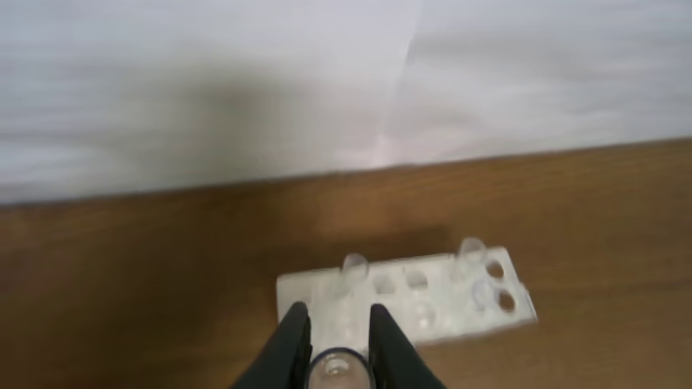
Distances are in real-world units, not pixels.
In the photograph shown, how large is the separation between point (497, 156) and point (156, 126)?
1.225 feet

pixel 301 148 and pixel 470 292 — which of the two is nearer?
pixel 470 292

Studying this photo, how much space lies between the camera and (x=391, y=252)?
1.180ft

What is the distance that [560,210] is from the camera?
0.399 metres

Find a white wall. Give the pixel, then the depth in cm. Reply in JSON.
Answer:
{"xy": [323, 75], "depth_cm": 28.1}

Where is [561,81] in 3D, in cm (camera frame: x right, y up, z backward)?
(21.2, 10.8, -33.0)

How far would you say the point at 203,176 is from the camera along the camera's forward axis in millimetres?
371

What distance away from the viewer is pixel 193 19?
224 millimetres

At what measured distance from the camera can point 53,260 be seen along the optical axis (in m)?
0.333

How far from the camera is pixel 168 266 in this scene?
338 millimetres

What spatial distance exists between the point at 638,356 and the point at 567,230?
13.0 centimetres

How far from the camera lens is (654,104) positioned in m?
0.386

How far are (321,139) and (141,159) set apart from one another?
0.174 m

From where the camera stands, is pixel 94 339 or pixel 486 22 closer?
pixel 486 22

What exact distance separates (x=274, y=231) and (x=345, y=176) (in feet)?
0.333

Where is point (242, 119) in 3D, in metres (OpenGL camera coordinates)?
(-0.084, 0.067, -0.308)

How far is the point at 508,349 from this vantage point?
1.057 feet

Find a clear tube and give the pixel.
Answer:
[337, 371]

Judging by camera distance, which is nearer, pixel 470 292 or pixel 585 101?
pixel 470 292
